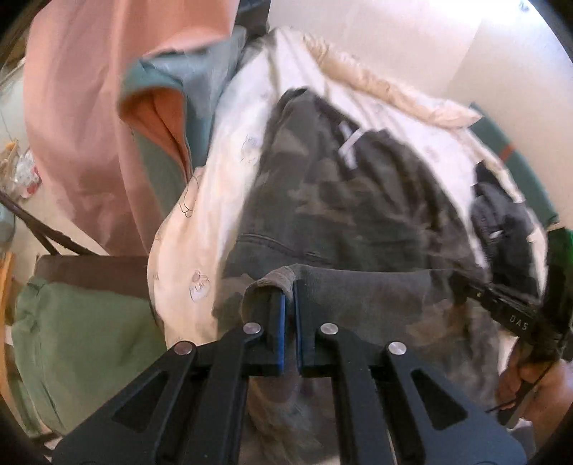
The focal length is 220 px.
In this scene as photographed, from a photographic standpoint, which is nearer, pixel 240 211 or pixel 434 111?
pixel 240 211

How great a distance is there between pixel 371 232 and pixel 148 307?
0.297 metres

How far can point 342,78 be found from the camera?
721 millimetres

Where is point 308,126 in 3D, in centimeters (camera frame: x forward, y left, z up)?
(27.6, -2.8, 14.1)

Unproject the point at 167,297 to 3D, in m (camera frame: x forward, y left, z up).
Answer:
(0.207, 0.131, -0.074)

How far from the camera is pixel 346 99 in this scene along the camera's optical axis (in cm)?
61.6

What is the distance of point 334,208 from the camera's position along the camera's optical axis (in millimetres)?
275

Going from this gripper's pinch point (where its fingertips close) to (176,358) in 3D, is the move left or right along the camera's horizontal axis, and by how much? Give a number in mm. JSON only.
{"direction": "left", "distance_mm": 37}

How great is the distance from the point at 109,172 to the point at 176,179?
0.279 metres

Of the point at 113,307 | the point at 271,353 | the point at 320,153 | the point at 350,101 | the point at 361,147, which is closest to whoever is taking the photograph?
the point at 271,353

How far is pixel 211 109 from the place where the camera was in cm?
20.7

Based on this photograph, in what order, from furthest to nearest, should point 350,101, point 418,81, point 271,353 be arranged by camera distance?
point 418,81, point 350,101, point 271,353

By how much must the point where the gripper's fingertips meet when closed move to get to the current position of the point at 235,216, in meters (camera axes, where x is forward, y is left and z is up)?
(0.098, 0.055, 0.049)

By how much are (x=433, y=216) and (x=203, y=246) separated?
39.2cm

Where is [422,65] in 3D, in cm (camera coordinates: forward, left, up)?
(100.6, -95.0, 116.5)

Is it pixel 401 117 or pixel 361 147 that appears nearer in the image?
pixel 361 147

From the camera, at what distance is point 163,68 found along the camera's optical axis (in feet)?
0.379

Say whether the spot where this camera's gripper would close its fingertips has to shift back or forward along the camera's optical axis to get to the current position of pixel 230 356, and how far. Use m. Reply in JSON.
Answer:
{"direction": "back", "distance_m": 0.070}

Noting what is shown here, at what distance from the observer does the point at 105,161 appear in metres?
0.315

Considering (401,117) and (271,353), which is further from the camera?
(401,117)

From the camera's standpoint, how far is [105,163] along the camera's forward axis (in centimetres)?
31.8

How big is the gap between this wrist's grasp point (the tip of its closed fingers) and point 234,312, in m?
0.055

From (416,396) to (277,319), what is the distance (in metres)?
0.057

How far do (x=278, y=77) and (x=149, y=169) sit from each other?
0.343 metres

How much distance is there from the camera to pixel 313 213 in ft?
0.838

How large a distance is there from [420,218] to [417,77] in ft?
4.895

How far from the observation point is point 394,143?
0.421 m
